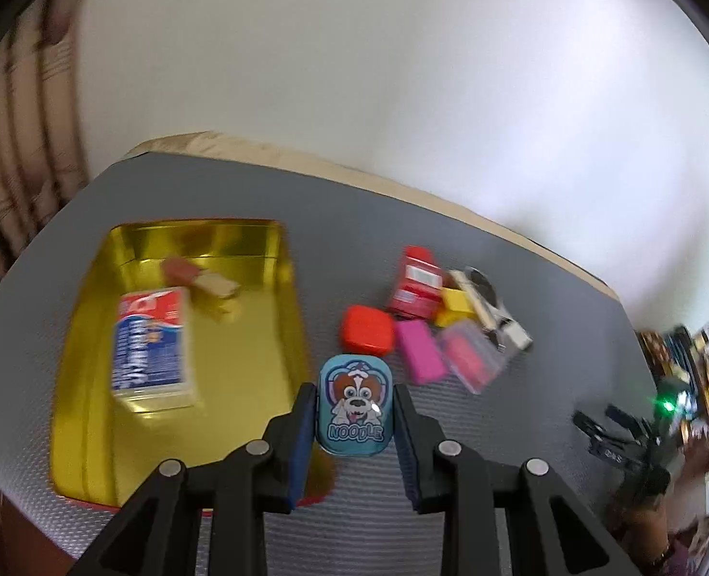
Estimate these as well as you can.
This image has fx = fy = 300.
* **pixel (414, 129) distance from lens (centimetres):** 44.5
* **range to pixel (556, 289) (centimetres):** 47.3
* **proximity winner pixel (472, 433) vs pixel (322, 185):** pixel (472, 433)
